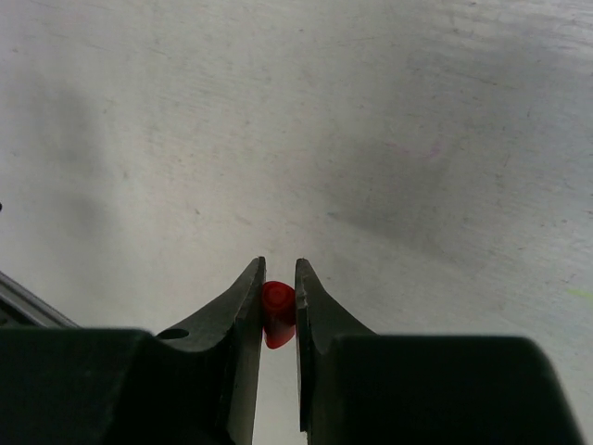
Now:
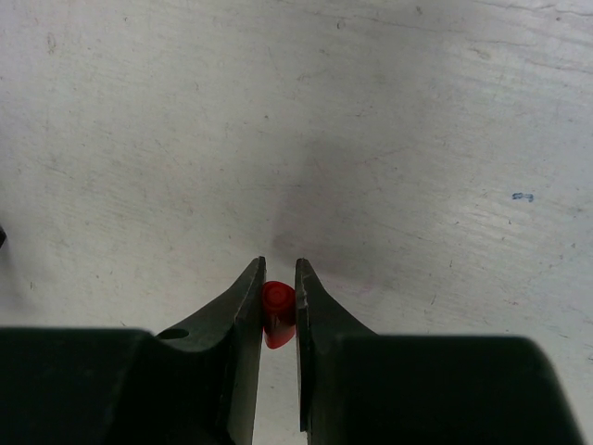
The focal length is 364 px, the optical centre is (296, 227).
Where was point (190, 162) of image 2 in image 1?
[273, 26]
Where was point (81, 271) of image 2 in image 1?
[166, 155]
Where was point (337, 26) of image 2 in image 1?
out of view
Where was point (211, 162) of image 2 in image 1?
[292, 23]
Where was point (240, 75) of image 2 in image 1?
out of view
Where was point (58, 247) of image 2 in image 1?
[151, 133]
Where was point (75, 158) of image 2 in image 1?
[174, 37]
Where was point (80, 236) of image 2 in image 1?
[169, 119]
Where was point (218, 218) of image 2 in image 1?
[293, 84]
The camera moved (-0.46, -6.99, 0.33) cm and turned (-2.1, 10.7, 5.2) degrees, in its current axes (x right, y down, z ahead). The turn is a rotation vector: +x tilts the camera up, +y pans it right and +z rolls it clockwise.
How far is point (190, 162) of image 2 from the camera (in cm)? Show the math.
Same point in image 1: (273, 26)
Lens distortion: small
With the camera's turn undone = (273, 26) rotated by (2.1, -10.7, -5.2) degrees = (182, 7)
Shift in y = 7 − 162 = -155 px
Pixels from centre = 7 − 227 = -220 px
Depth = (focal length × move down − pixels from centre × move ahead) / shift = (364 × (-6.99) − (-220) × 0.33) / (-155) = (-2544.36 − (-72.6)) / (-155) = -2471.76 / (-155) = 15.9 cm
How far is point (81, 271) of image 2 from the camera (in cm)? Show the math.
Same point in image 1: (166, 155)
Lens distortion: small
With the camera's turn undone = (166, 155) rotated by (2.1, -10.7, -5.2) degrees = (74, 150)
Shift in y = 150 − 271 = -121 px
Pixels from centre = 150 − 227 = -77 px
Depth = (focal length × move down − pixels from centre × move ahead) / shift = (364 × (-6.99) − (-77) × 0.33) / (-121) = (-2544.36 − (-25.41)) / (-121) = -2518.95 / (-121) = 20.8 cm
